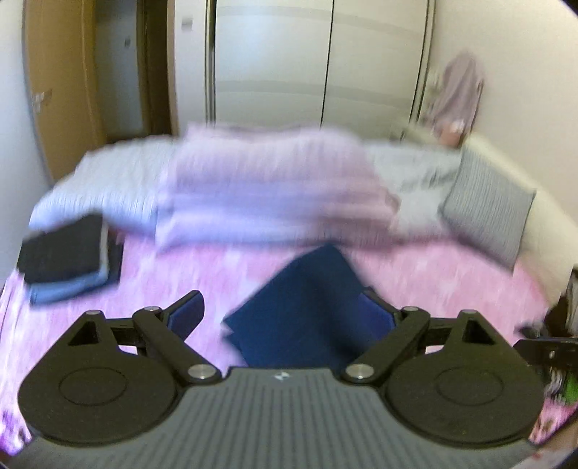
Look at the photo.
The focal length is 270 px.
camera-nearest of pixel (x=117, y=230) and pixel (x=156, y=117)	pixel (x=117, y=230)
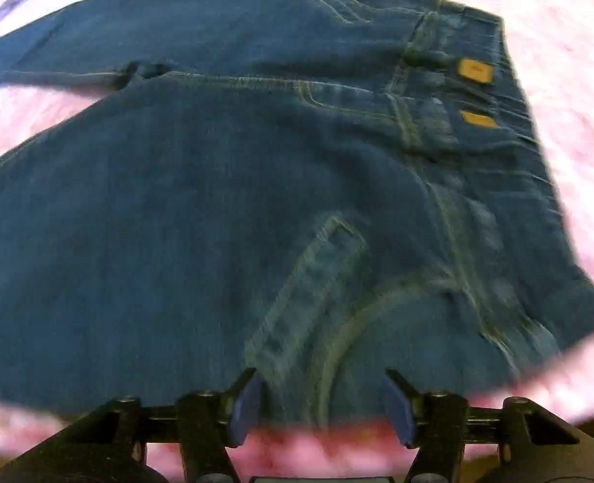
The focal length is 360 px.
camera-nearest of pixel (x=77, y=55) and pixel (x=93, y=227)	pixel (x=93, y=227)
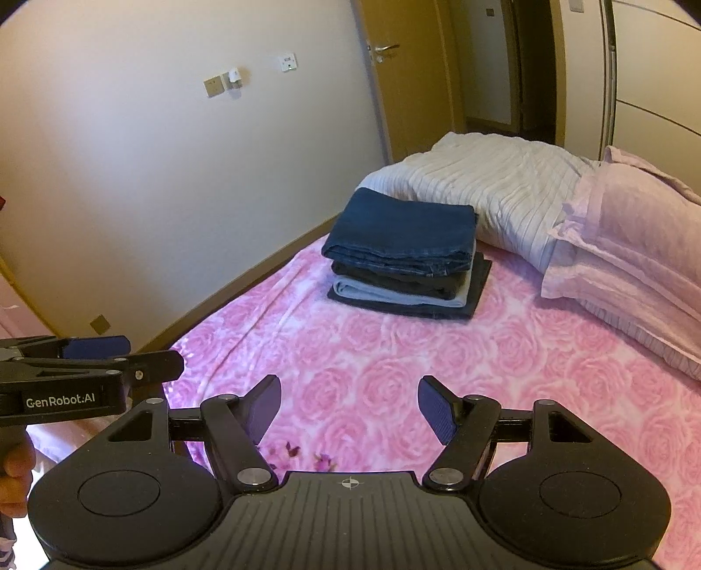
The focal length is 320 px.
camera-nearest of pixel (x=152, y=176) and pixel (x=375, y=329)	pixel (x=375, y=329)
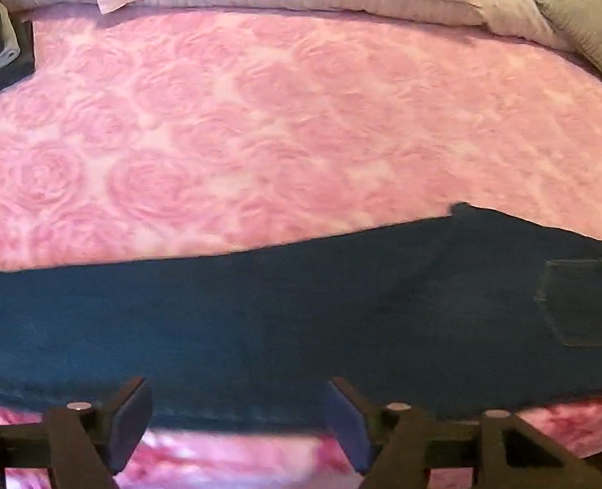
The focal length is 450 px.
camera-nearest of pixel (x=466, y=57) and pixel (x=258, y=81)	pixel (x=258, y=81)
